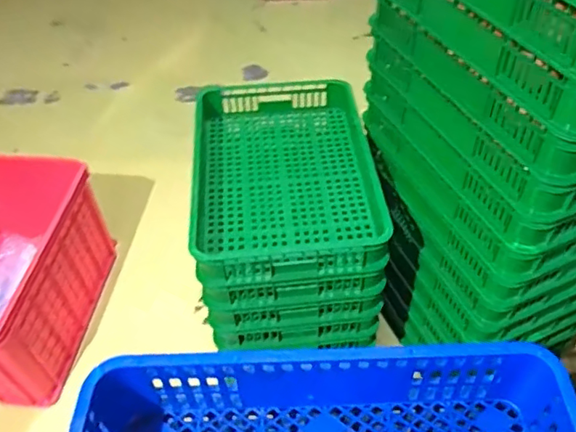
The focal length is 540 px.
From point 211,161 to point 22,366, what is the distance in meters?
0.716

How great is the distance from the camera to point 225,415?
790 millimetres

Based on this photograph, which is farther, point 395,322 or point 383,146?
point 395,322

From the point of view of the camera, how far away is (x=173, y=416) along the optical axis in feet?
2.595

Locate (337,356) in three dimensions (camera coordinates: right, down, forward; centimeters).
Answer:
(6.4, 18.2, 69.2)

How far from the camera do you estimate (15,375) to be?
56.41 inches

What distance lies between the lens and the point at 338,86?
1.468 meters

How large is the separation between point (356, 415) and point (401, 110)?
0.677 metres

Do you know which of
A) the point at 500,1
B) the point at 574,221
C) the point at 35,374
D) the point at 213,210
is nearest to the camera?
the point at 500,1

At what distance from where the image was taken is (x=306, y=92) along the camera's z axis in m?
1.498

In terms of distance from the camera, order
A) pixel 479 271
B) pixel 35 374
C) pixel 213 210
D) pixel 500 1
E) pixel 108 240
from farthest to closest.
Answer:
1. pixel 108 240
2. pixel 35 374
3. pixel 213 210
4. pixel 479 271
5. pixel 500 1

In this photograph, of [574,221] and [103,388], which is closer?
[103,388]

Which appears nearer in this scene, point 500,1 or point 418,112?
point 500,1

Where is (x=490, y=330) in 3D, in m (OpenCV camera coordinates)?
(0.442, 0.250, 1.142)

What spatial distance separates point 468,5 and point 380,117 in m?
0.454

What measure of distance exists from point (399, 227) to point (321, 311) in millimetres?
300

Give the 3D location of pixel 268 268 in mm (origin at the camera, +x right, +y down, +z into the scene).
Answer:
(-40, 108, 1111)

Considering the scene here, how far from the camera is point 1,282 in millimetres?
1707

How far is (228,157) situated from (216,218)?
0.735 ft

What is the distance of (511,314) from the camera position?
1.120 metres

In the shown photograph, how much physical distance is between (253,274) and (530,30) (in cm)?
67.6

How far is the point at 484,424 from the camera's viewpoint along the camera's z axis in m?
0.764

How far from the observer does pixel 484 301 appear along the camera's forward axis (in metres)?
1.089
